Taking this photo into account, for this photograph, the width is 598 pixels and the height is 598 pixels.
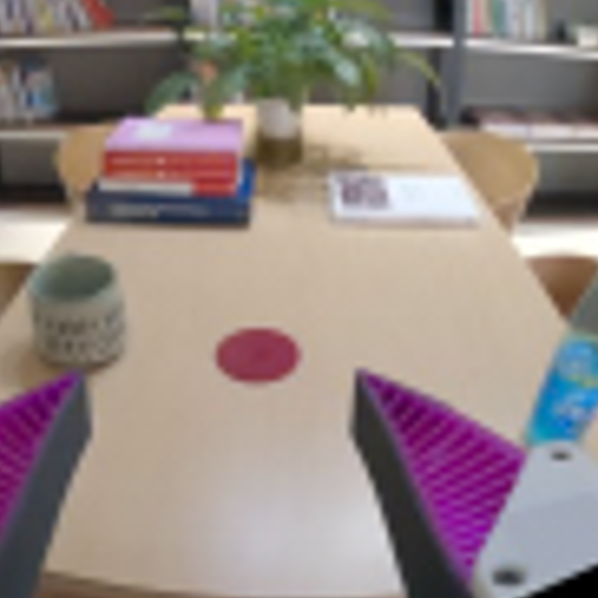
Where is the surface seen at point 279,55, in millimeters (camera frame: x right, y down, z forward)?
(-25, -382, 854)

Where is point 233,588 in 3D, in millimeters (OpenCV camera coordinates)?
(-39, 221, 388)

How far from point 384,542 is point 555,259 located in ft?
2.007

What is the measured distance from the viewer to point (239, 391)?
0.570 meters

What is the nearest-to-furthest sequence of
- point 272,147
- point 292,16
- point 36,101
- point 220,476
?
point 220,476
point 292,16
point 272,147
point 36,101

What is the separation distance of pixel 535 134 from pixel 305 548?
2.255m

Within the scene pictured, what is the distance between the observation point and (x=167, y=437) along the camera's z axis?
50.9 cm

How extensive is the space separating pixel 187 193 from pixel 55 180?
2.149 meters

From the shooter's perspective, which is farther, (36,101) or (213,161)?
(36,101)

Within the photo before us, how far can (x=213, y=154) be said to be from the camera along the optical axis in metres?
0.811

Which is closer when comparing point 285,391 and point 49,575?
point 49,575

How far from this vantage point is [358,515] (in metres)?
0.451

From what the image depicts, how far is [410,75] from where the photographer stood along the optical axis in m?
2.377

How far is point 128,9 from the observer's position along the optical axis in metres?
2.179

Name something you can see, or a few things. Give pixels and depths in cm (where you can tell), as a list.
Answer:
- grey cup (75, 305): 52.0 cm
- blue-labelled water bottle (581, 384)
- wooden table (299, 443): 51.7 cm
- red coaster (266, 358): 61.0 cm

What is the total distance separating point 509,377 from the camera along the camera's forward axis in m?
0.594

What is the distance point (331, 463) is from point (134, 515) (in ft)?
0.565

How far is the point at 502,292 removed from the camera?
0.730m
